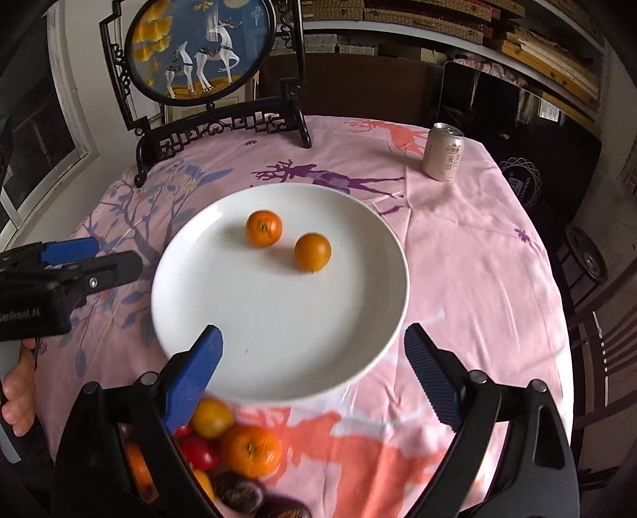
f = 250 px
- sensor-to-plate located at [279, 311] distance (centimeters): 22.7
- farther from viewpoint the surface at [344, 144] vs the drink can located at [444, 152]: surface at [344, 144]
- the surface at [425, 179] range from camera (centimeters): 36.5
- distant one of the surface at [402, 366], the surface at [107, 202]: surface at [107, 202]
